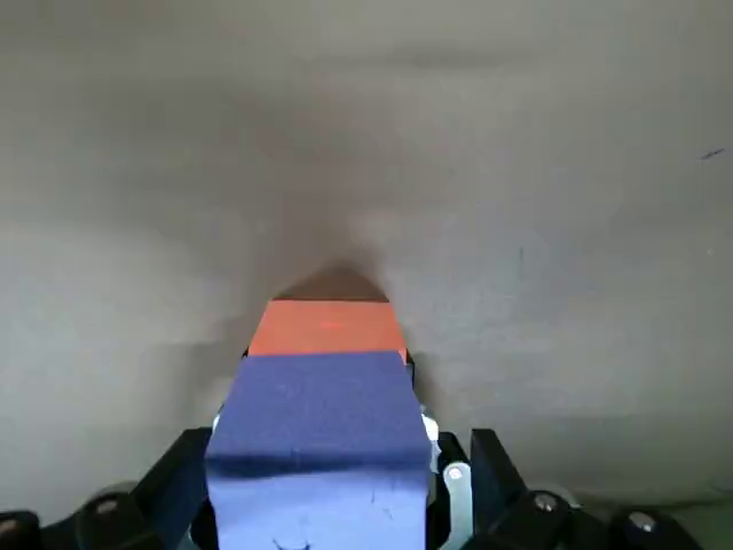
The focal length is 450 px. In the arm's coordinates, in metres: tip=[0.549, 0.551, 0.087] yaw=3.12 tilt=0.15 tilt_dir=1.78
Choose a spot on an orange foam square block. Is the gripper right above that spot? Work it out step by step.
Orange foam square block: at (325, 325)
Where the gripper would land: (343, 432)
Gap right in the picture ≈ -0.008 m
Gap up in the picture ≈ 0.023 m
Picture right, in the arm's axes = (cos(yaw), sin(yaw)) = (cos(3.12), sin(3.12)) = (-1.000, 0.022)
Picture up, in the arm's axes = (-sin(yaw), cos(yaw)) = (-0.022, -1.000)
Move = gap right · picture right + gap up · picture up = -0.008 · (-1.000, 0.022) + 0.023 · (-0.022, -1.000) = (0.007, -0.023) m
Target = tip + move = (0.549, 0.551) + (0.007, -0.023) = (0.556, 0.528) m
Distance to move = √(0.007² + (-0.023)²) = 0.024 m
Lined up (within 0.02 m)? 0.024 ≥ 0.02, so no
